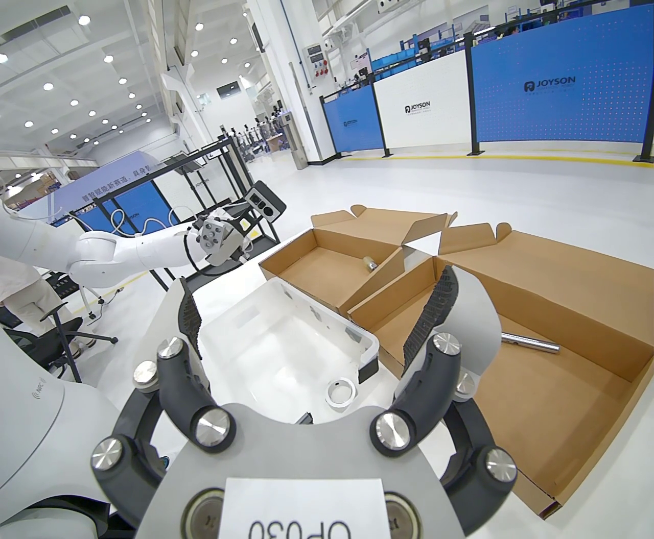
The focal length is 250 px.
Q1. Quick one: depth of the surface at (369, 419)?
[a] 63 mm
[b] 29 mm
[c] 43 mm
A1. [a]

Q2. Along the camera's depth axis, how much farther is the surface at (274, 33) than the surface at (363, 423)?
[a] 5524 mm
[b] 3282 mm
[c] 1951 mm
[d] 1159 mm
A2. [b]

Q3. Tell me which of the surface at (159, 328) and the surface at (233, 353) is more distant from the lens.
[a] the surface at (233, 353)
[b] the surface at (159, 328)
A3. [a]

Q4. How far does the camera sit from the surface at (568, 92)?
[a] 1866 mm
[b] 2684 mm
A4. [a]

